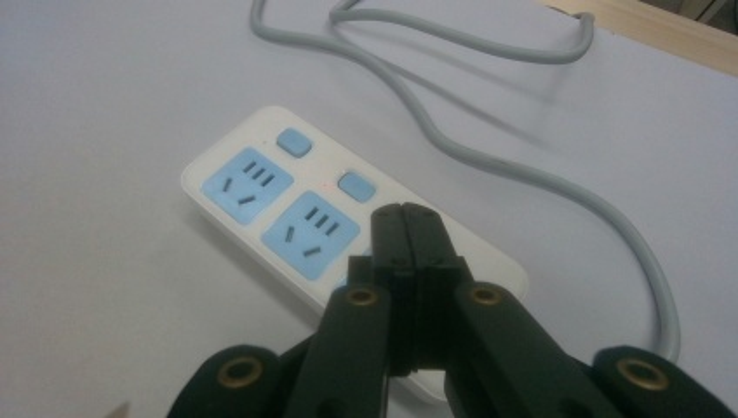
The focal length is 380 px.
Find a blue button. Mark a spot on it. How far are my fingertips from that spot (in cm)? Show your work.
Where the fingertips would meet: at (398, 231), depth ≈ 11.2 cm
Blue button: at (355, 185), depth ≈ 18.7 cm
Forward = object depth - fingertip depth = 18.7 - 11.2 = 7.5 cm
Right of the fingertips ≈ -1.5 cm
Down from the fingertips ≈ -1.8 cm
Distance = √(forward² + right² + down²) = √(7.5² + (-1.5)² + (-1.8)²) = 7.9 cm
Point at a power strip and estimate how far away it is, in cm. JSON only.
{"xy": [286, 209], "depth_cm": 17.9}
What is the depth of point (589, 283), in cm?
19.9
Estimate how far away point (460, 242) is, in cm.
17.5
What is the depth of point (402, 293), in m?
0.081
